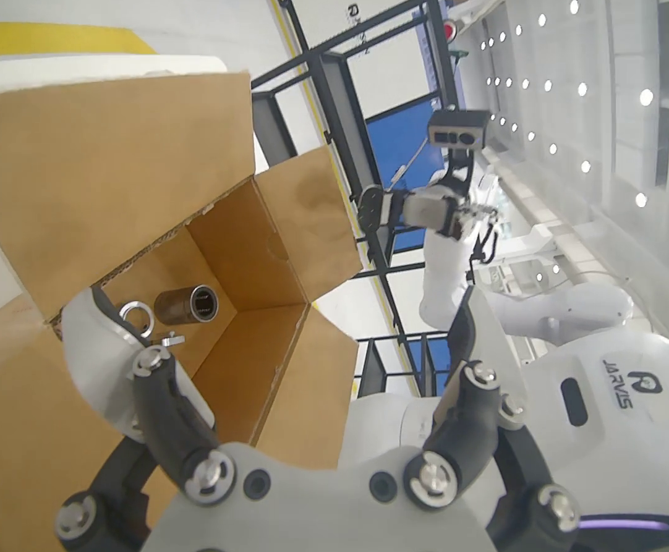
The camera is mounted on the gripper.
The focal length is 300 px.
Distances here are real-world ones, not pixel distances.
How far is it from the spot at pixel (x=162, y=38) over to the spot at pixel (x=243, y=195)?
My estimate is 1426 millimeters.
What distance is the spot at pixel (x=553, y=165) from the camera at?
It's roughly 5129 millimeters from the lens.
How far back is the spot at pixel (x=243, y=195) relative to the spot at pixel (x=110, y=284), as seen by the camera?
Around 75 millimeters deeper.
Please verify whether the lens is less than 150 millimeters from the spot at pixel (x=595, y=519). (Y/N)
N
